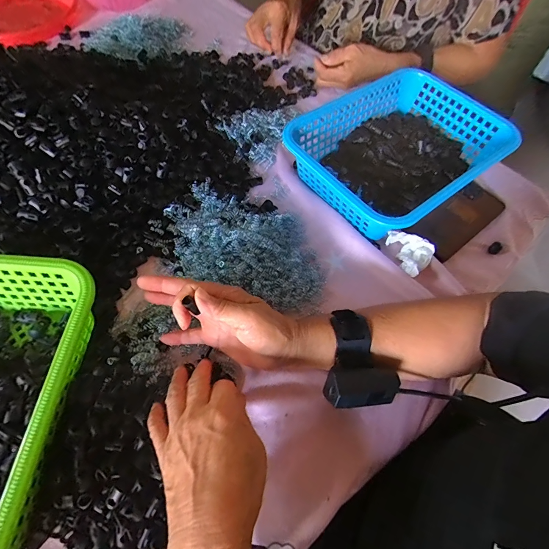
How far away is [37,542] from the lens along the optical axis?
0.916 ft

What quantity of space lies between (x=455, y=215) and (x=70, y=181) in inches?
20.48

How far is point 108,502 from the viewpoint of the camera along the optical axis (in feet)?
0.910

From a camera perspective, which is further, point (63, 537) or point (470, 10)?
point (470, 10)

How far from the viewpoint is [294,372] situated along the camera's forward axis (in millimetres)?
359

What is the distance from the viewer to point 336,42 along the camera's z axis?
2.236 ft

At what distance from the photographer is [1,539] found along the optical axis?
220mm

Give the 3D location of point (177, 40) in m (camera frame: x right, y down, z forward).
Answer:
(-0.201, -0.484, 0.676)

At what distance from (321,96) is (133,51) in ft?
1.194

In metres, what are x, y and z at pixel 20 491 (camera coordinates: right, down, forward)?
(-0.184, 0.157, 0.236)

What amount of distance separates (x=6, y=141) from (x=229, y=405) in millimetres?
375

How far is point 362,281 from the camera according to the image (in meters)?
0.424

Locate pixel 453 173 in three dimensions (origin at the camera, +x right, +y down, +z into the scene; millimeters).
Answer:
(272, -152, 494)

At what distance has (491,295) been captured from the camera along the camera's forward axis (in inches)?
13.65

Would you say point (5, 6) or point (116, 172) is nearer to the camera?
point (116, 172)

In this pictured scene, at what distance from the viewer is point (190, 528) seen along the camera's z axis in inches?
8.18

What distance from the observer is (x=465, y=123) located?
1.701ft

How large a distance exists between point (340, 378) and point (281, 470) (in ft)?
0.337

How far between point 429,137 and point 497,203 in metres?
0.145

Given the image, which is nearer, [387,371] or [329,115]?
[387,371]

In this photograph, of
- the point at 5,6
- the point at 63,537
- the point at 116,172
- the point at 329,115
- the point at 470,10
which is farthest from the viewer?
the point at 5,6

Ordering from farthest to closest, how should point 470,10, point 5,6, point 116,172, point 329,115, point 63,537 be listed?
point 5,6 → point 470,10 → point 329,115 → point 116,172 → point 63,537

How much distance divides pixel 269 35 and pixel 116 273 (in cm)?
52.3
